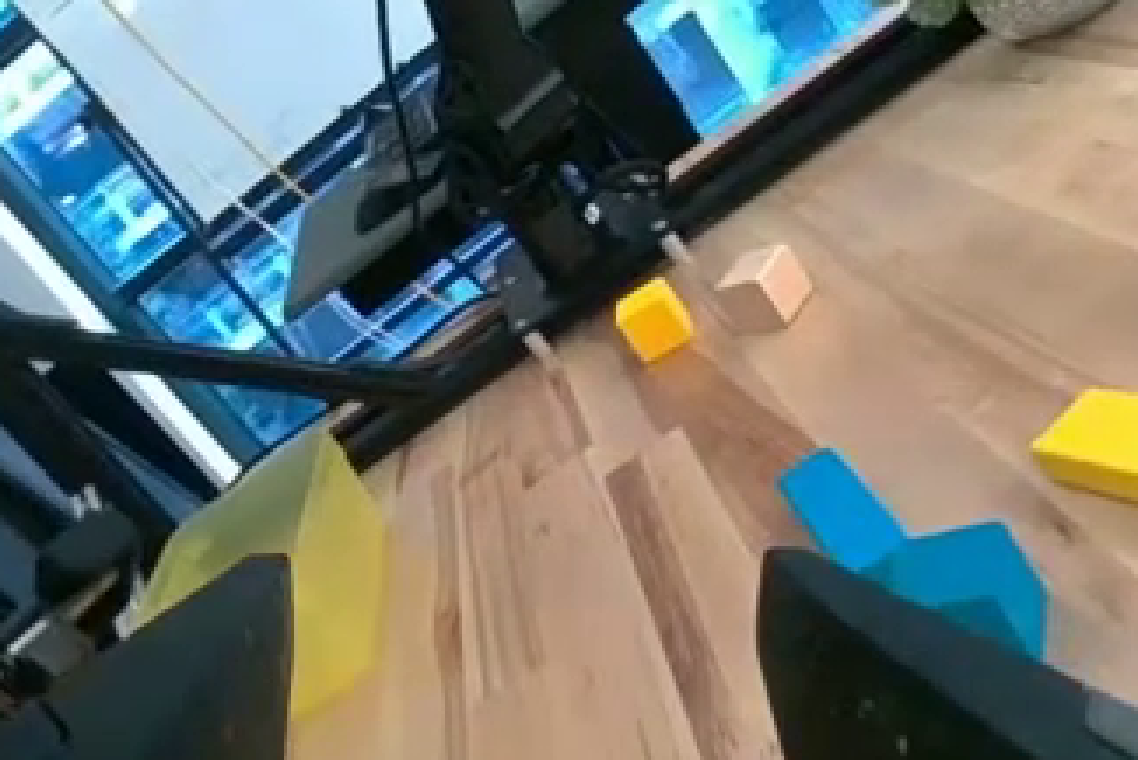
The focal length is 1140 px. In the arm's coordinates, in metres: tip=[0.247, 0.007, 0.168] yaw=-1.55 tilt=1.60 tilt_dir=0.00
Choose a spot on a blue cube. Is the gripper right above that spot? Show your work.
Blue cube: pixel (957, 572)
Going straight down, the gripper lands: below the picture
Error right in the picture: about 0.053 m
Error up in the picture: about 0.181 m
Picture right, in the arm's axes = (cos(yaw), sin(yaw)) = (cos(-1.55), sin(-1.55)) = (0.021, -1.000)
Picture up, in the arm's axes = (-sin(yaw), cos(yaw)) = (1.000, 0.021)
Move = error right * picture right + error up * picture up = 0.053 * (0.021, -1.000) + 0.181 * (1.000, 0.021) = (0.182, -0.049) m
Goal = tip + move = (0.247, 0.007) + (0.182, -0.049) = (0.429, -0.042) m
Length of the move = sqrt(0.182^2 + (-0.049)^2) = 0.188 m
Lined up (within 0.02 m)? 0.188 >= 0.02, so no
